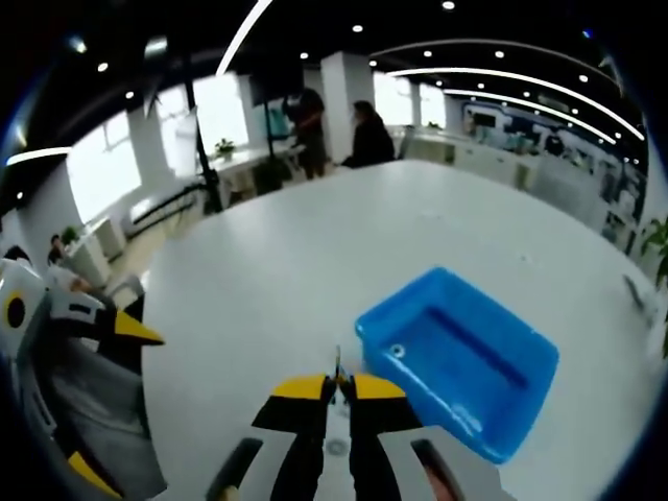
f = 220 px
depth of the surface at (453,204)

about 19.8 inches

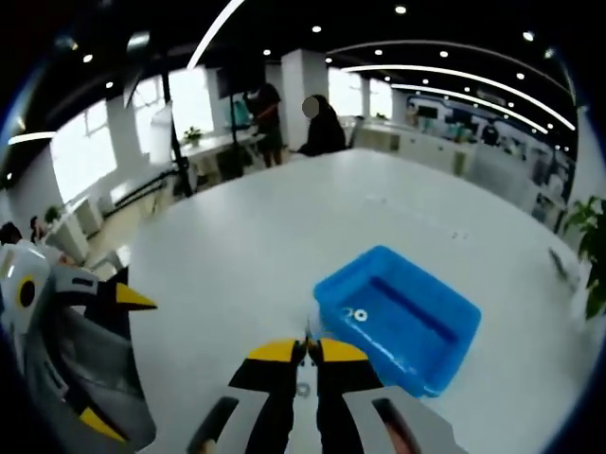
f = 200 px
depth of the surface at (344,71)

about 134.8 inches

